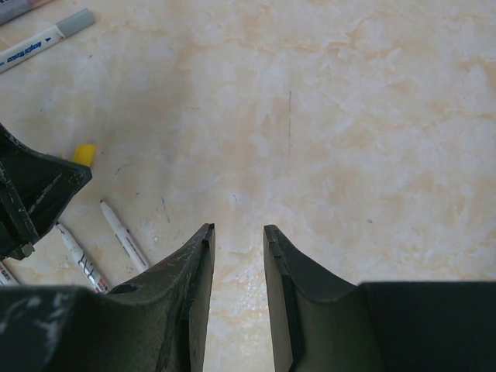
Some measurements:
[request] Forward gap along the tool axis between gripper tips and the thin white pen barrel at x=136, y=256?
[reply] Approx. 5 centimetres.
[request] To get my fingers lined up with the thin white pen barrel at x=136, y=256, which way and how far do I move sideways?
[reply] Left 10 centimetres.
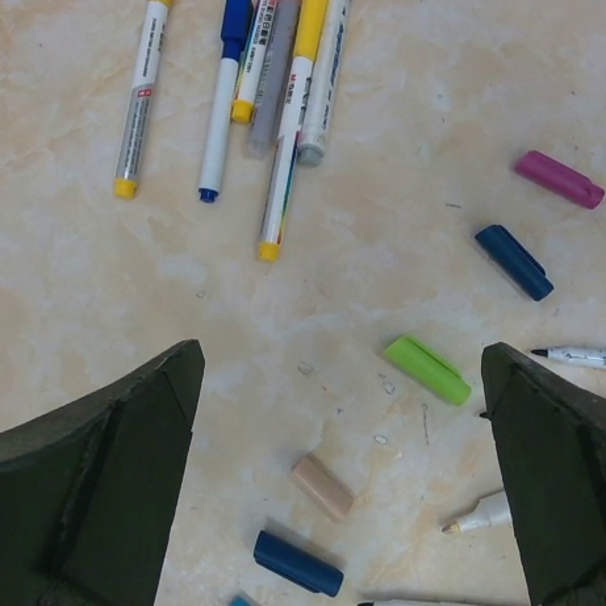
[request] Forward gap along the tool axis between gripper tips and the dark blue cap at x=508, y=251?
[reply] Approx. 8 centimetres.
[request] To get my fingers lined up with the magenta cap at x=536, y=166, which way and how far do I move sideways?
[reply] Right 9 centimetres.
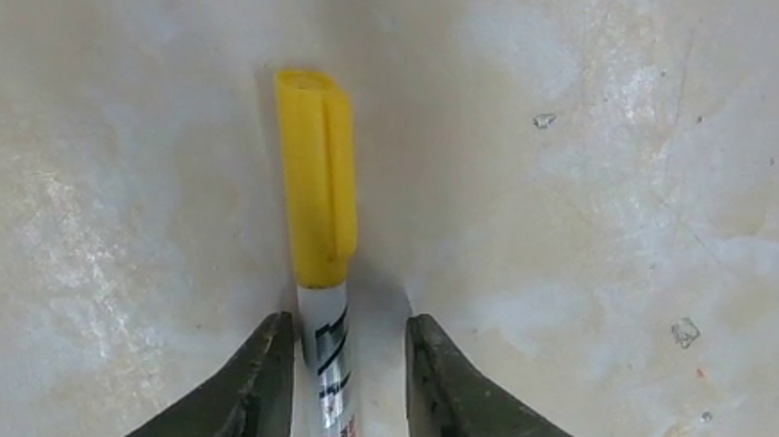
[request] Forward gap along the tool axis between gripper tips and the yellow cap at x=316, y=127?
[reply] Approx. 2 centimetres.
